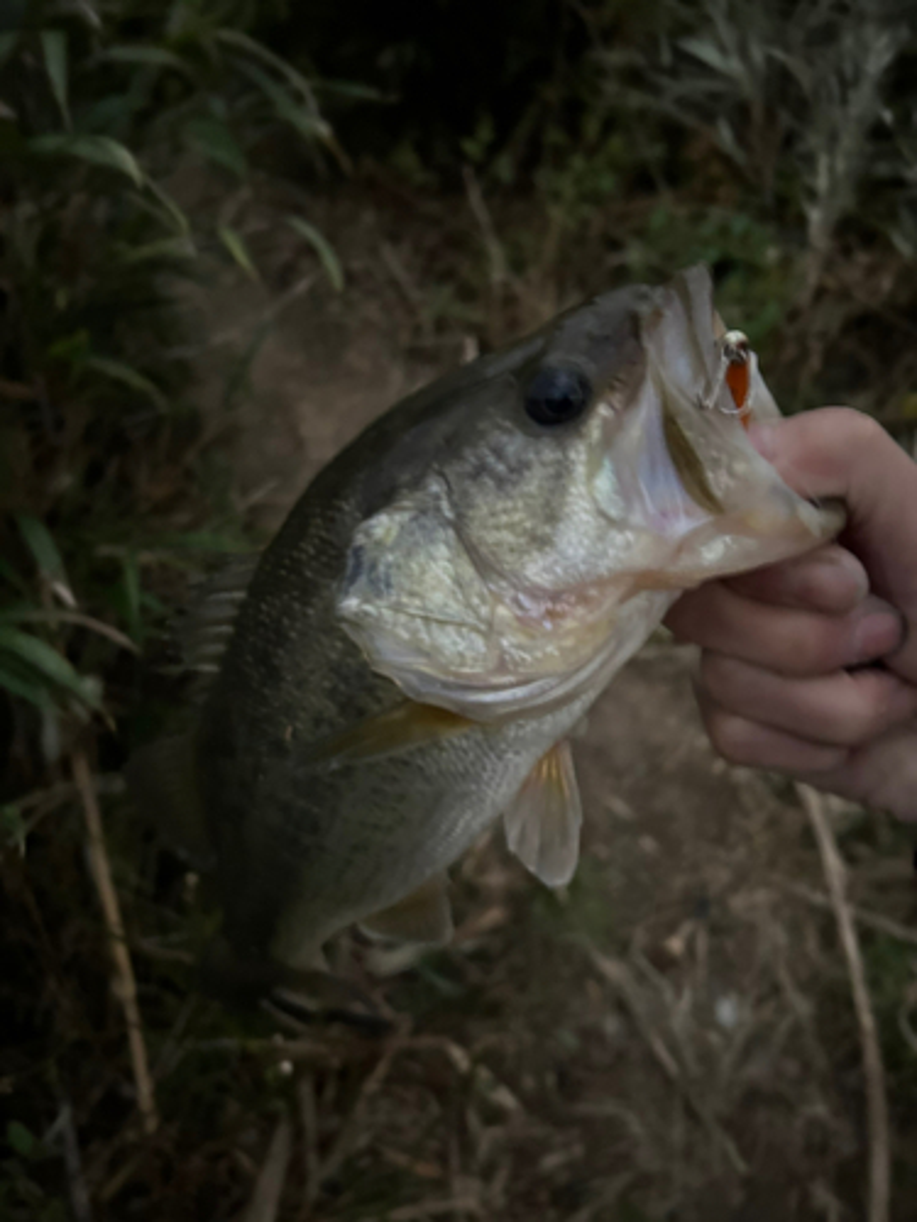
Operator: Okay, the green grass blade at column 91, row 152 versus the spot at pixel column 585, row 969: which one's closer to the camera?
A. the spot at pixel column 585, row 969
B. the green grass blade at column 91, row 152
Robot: B.
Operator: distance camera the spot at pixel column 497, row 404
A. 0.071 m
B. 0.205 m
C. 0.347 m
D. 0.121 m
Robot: C.
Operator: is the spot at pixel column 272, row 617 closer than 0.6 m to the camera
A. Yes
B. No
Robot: A.
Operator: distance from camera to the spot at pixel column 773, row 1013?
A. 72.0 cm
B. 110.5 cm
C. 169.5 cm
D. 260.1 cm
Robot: A.
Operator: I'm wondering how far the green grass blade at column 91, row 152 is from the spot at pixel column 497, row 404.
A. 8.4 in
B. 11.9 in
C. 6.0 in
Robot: B.
